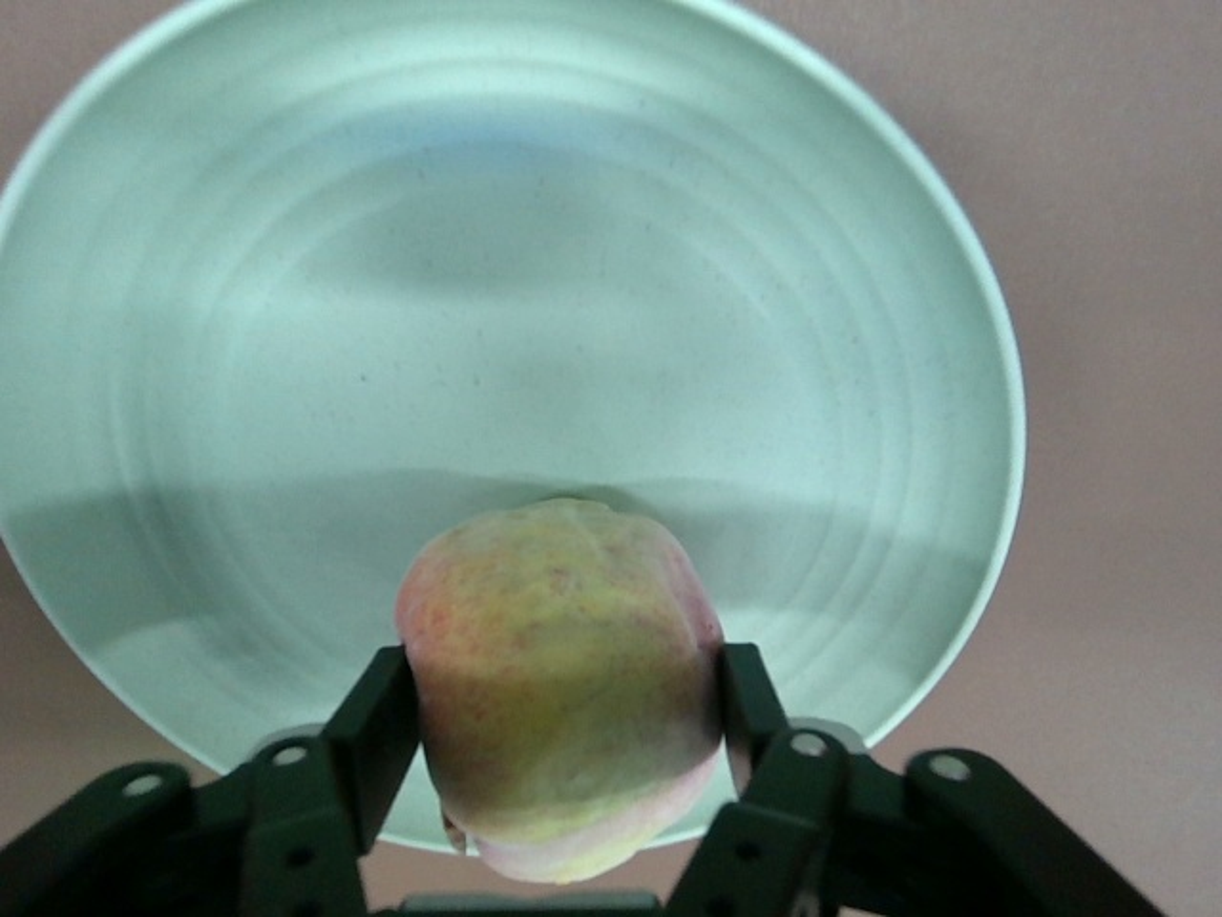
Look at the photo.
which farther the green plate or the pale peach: the green plate
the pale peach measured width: 6 centimeters
